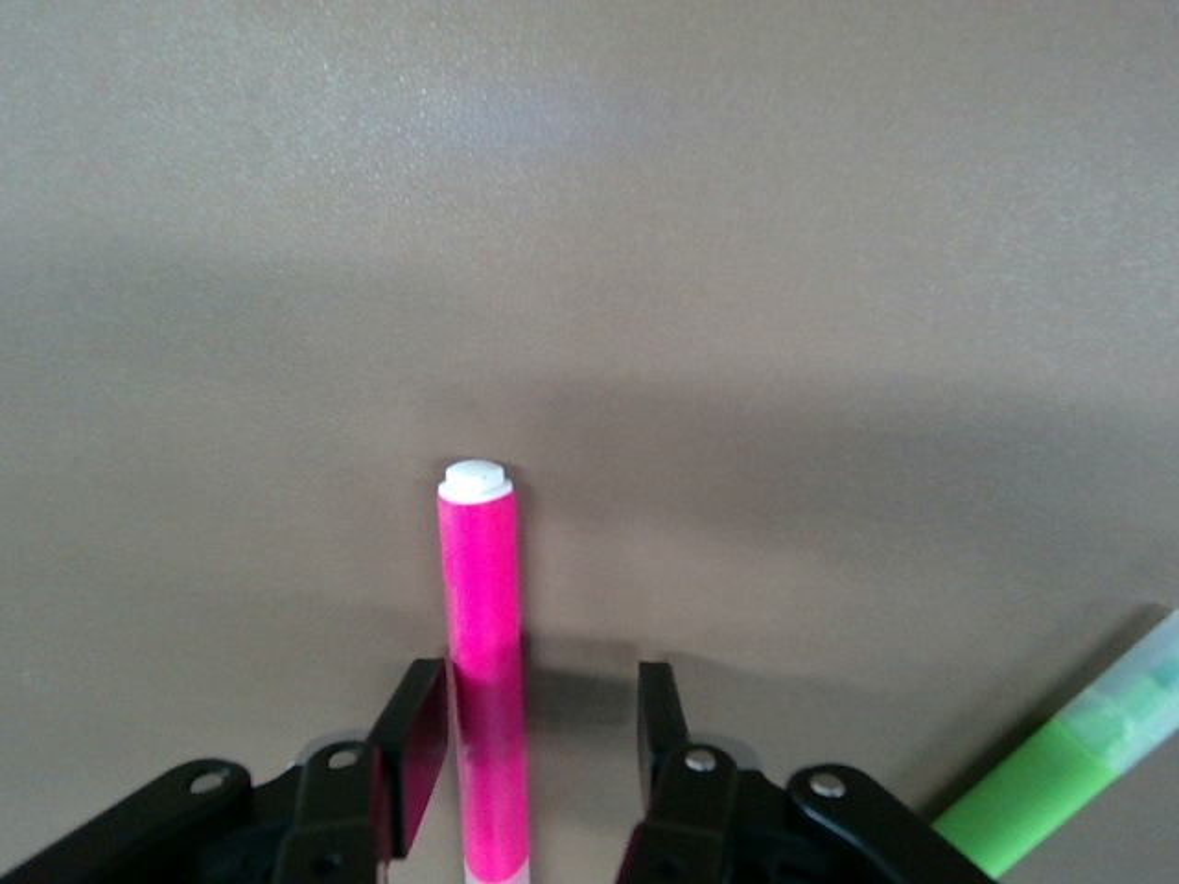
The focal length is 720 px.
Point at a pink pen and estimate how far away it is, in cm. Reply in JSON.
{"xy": [476, 501], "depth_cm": 14.3}
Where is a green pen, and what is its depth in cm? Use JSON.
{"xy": [1124, 717], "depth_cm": 14.9}
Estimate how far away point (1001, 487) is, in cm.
14.9
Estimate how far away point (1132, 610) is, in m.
0.15
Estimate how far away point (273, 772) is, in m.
0.17
